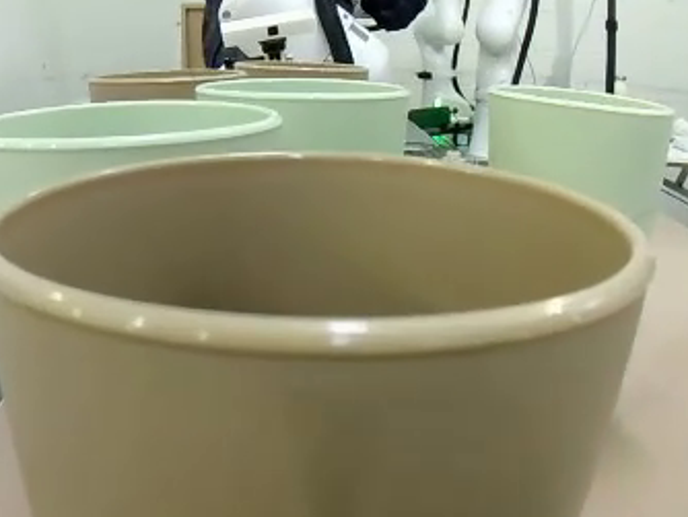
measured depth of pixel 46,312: 0.058 m.
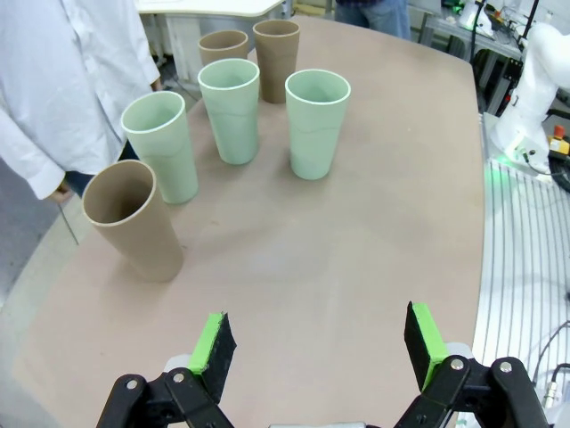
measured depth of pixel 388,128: 0.611 m.
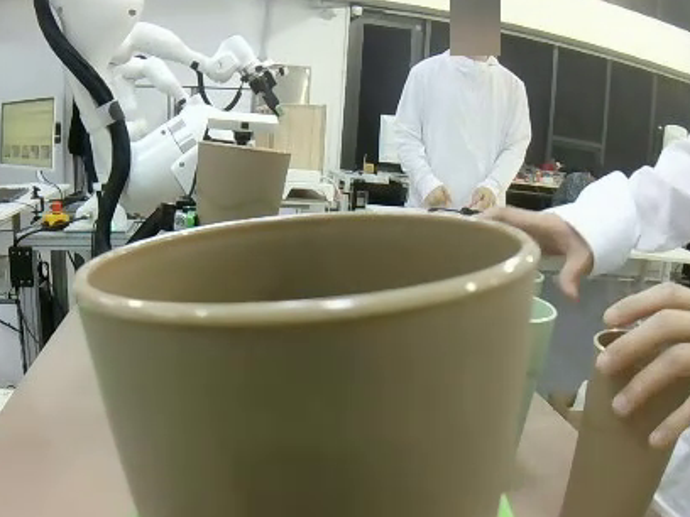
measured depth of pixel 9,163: 3.108 m.
